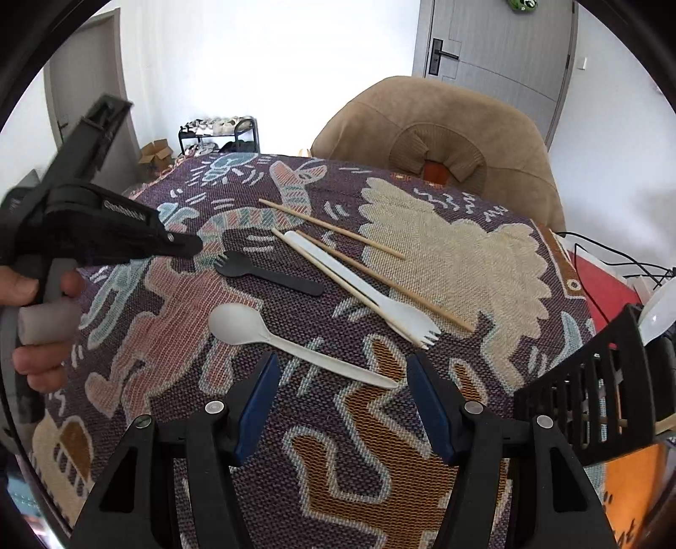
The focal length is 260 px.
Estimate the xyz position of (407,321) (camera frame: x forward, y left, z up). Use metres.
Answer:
(0.193, -0.049, -0.023)

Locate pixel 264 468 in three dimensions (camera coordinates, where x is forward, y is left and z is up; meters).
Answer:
(0.129, 0.048, -0.110)

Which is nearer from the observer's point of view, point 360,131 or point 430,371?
point 430,371

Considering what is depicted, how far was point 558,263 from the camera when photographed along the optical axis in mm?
262

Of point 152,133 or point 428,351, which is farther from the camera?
point 152,133

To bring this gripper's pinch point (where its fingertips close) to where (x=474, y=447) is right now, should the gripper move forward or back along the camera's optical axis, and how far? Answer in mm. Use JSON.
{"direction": "back", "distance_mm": 73}

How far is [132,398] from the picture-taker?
0.463 feet

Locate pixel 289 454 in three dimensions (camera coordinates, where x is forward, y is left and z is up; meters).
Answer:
(0.136, 0.032, -0.101)

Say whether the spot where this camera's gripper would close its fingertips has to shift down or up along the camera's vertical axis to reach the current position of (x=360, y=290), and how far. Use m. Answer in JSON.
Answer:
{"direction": "up", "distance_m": 0.037}

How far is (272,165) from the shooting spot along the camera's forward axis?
373 millimetres

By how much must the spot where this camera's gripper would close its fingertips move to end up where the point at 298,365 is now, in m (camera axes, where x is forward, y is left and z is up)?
(0.046, 0.031, -0.016)

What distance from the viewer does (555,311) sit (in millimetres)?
214

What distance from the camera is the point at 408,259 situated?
9.71 inches

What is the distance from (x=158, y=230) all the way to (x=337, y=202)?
214 mm

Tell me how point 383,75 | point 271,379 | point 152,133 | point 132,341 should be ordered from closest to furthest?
point 271,379 → point 132,341 → point 383,75 → point 152,133

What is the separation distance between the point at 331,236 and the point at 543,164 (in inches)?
17.03

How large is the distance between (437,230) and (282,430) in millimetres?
254

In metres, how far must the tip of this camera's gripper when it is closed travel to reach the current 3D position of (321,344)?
0.061

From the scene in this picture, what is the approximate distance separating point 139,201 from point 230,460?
1.438 ft

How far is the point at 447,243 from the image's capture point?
0.267 meters

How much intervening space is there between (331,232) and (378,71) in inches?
55.41

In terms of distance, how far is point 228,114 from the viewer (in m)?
1.462

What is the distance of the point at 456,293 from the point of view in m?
0.223

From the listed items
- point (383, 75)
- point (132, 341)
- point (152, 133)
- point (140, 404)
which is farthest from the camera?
point (152, 133)

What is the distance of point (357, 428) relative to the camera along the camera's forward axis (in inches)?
5.92

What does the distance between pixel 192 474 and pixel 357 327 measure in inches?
6.41

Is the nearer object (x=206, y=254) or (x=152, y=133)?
(x=206, y=254)
